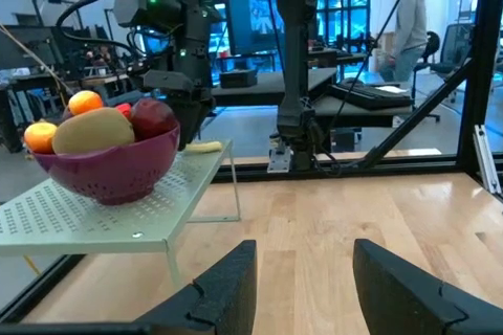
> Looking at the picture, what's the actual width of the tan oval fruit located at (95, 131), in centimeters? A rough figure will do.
4 cm.
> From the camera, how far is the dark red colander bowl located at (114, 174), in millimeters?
316 mm.
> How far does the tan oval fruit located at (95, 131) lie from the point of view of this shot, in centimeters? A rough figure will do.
30 cm.
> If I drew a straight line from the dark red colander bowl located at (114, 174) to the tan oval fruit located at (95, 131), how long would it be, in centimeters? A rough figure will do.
4 cm.
